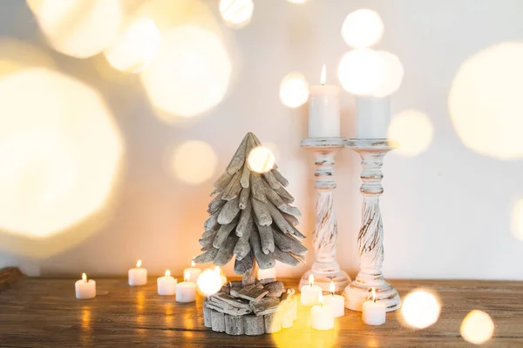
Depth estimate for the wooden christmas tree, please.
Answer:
around 966 mm
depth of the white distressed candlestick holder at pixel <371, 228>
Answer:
around 1026 mm
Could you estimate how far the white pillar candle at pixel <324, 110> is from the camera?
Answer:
around 1054 mm
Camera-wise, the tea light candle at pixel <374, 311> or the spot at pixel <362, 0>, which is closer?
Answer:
the tea light candle at pixel <374, 311>
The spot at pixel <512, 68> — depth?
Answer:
around 1137 mm
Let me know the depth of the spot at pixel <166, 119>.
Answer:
around 1184 mm
